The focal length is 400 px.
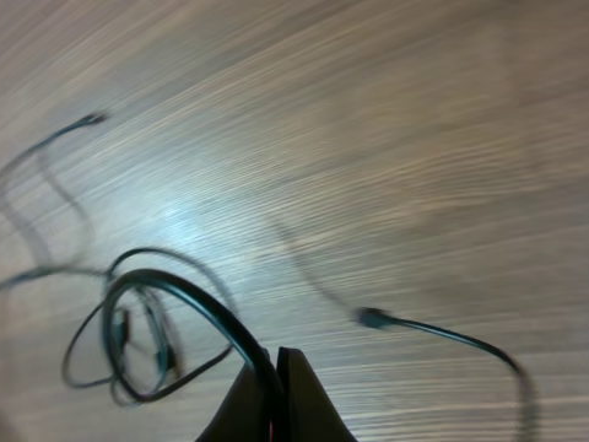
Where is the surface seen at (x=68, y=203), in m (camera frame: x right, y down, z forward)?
(-0.220, -0.017, 0.377)

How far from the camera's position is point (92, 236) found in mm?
366

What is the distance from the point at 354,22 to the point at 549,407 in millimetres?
266

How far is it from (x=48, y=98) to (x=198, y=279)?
241mm

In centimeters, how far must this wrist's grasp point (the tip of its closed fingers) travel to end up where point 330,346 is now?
19.8

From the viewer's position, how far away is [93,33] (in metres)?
0.35

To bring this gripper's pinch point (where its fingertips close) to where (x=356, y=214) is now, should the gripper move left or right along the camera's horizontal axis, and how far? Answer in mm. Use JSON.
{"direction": "right", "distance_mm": 45}

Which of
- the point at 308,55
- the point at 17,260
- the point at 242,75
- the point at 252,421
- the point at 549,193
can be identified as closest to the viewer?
the point at 252,421

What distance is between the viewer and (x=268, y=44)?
0.29 meters

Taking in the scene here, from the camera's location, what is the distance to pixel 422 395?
26.1 centimetres

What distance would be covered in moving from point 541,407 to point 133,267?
1.040 feet

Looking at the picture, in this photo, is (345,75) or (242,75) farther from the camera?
(242,75)

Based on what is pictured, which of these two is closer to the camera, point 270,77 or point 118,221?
point 270,77

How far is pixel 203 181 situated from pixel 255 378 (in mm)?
259

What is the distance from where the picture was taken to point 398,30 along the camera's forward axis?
0.26 m

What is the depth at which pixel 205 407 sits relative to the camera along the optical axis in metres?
0.33

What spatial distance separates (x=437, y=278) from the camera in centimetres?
25.5

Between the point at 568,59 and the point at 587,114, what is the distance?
32 mm

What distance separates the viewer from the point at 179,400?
0.34 meters

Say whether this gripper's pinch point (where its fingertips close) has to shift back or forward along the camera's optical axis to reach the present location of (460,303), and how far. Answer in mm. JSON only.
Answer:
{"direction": "forward", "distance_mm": 155}

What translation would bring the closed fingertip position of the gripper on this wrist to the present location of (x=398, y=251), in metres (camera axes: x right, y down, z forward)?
(0.071, -0.015, 0.168)

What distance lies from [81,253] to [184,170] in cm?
14.4

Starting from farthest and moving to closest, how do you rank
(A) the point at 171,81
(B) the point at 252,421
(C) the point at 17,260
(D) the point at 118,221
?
(C) the point at 17,260 → (D) the point at 118,221 → (A) the point at 171,81 → (B) the point at 252,421

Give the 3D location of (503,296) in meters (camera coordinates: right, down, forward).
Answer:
(0.124, 0.045, 0.241)

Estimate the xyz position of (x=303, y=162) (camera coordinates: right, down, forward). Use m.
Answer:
(0.006, -0.042, 0.285)

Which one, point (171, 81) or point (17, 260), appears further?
point (17, 260)

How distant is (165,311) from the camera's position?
338mm
